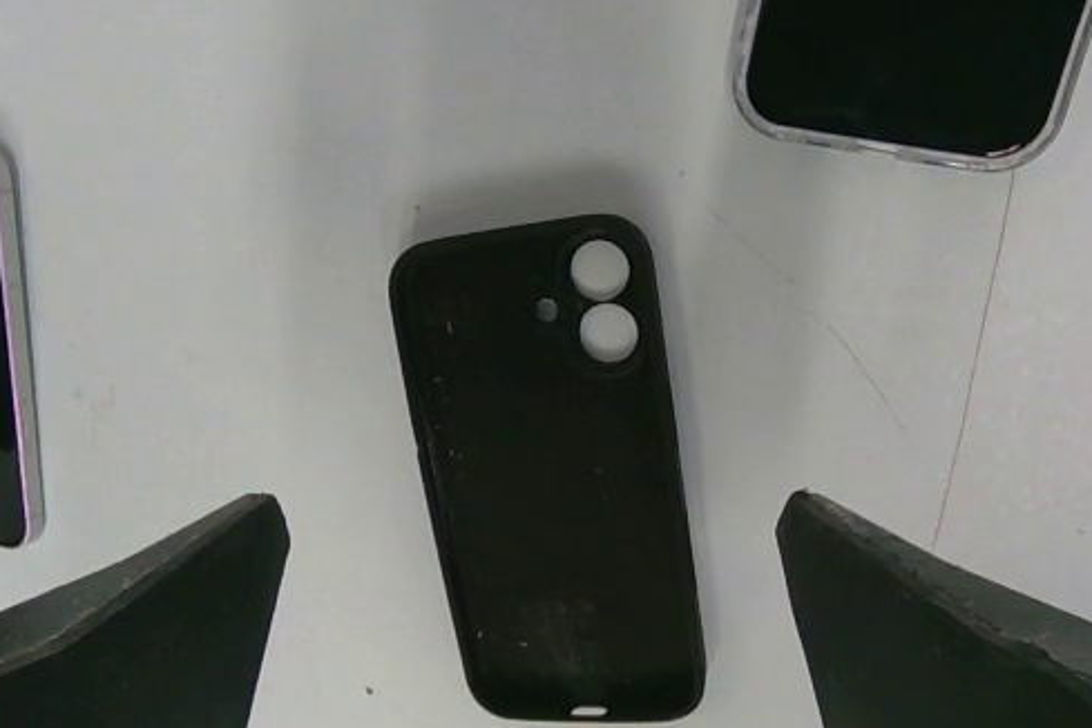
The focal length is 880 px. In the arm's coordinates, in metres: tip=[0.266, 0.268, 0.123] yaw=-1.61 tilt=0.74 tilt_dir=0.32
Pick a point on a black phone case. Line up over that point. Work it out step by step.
Black phone case: pixel (550, 456)
Spot straight below the gripper: (647, 404)
Error right in the image: about -0.028 m
Error up in the image: about -0.017 m
Image right, in the arm's axes = (cos(yaw), sin(yaw)) = (cos(-1.61), sin(-1.61)) = (-0.039, -0.999)
Image up, in the arm's axes = (-sin(yaw), cos(yaw)) = (0.999, -0.039)
Move = error right * image right + error up * image up = -0.028 * (-0.039, -0.999) + (-0.017) * (0.999, -0.039) = (-0.016, 0.029) m
Goal = tip + move = (0.266, 0.268) + (-0.016, 0.029) = (0.250, 0.297) m
Distance to move = sqrt((-0.016)^2 + 0.029^2) = 0.033 m
Already lined up (within 0.02 m)? 0.033 >= 0.02, so no
